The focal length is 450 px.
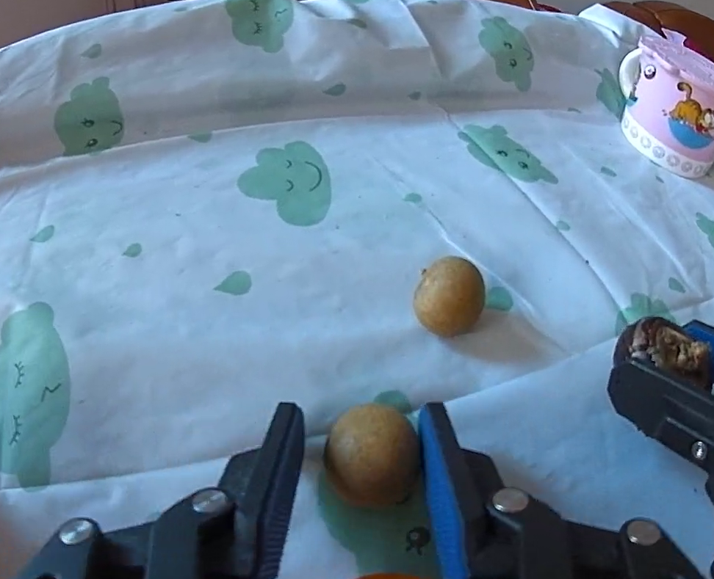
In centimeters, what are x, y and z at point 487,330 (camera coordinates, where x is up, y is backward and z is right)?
(-1.5, -15.9, 4.8)

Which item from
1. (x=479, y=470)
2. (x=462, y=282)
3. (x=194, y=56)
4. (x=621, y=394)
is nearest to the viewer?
(x=479, y=470)

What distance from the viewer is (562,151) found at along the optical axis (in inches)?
10.12

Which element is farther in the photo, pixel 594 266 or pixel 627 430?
pixel 594 266

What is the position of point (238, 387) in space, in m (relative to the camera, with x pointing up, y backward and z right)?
(-0.031, -0.135, -0.037)

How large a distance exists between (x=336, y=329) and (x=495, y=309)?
0.061 meters

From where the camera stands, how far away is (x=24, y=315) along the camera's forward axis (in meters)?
0.139

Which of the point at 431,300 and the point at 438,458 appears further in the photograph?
the point at 431,300

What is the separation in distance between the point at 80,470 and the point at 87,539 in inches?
2.43

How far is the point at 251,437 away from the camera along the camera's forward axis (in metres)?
0.124

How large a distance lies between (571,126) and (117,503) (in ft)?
1.110

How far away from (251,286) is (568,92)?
0.294 metres

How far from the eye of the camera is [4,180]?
19.6 cm

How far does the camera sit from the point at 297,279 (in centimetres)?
16.7

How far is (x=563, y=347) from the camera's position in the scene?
154 mm

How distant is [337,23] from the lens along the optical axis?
24.8cm

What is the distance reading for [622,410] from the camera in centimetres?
11.2

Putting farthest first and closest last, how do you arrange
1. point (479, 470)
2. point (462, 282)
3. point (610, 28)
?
point (610, 28) → point (462, 282) → point (479, 470)

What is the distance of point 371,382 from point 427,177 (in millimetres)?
119

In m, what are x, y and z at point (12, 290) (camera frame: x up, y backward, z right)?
(0.001, -0.148, -0.145)

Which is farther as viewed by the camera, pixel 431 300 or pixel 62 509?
pixel 431 300

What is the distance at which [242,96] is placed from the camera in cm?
23.7

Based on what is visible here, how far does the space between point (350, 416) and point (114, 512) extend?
75 millimetres
